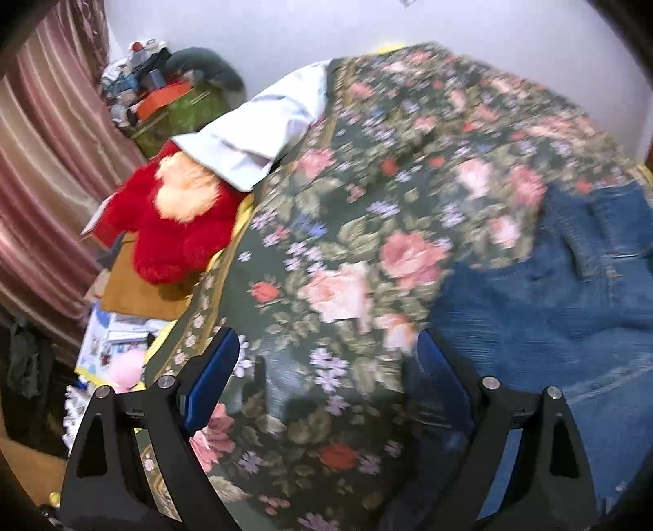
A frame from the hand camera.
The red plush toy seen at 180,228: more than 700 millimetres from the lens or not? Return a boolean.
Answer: False
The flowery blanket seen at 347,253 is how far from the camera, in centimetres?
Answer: Approximately 21.7 centimetres.
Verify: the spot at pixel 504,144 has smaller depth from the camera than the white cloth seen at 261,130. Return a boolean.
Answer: True
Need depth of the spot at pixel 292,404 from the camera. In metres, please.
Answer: It's 0.137 metres away.
